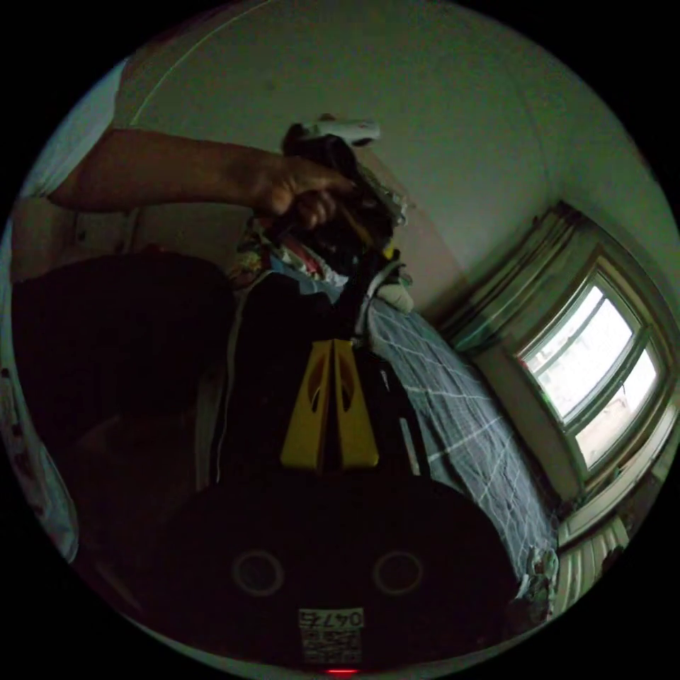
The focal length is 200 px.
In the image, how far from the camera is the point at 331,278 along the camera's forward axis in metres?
0.76

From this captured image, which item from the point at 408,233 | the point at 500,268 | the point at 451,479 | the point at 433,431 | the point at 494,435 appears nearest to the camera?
the point at 451,479

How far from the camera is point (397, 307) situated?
125.8 centimetres

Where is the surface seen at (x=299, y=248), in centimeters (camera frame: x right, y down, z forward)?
(-13.5, -34.0, 65.5)

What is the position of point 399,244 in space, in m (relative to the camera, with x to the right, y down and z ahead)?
(0.472, -0.766, 1.380)

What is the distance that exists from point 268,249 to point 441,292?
1.78m

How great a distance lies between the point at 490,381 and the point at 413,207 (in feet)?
6.10

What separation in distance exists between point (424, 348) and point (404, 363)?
1.389 feet

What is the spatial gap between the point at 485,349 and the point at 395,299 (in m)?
1.49

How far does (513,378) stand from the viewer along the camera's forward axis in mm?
1591

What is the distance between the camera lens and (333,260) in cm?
69.5

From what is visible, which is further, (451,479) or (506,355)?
(506,355)

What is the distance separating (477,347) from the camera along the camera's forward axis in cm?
191.5

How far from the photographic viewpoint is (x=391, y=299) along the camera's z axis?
1.17 metres

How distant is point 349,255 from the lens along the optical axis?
26.43 inches

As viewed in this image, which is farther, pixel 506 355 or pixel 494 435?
pixel 506 355

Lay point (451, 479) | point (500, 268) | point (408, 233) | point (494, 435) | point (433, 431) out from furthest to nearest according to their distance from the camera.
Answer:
point (500, 268) > point (408, 233) > point (494, 435) > point (433, 431) > point (451, 479)

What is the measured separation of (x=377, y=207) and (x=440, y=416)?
76.2 cm

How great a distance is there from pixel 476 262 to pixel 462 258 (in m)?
0.21

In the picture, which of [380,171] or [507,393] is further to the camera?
[507,393]

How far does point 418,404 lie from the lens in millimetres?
575

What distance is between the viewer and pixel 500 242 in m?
1.47

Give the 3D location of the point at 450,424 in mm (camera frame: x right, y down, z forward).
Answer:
(408, 288, 620)
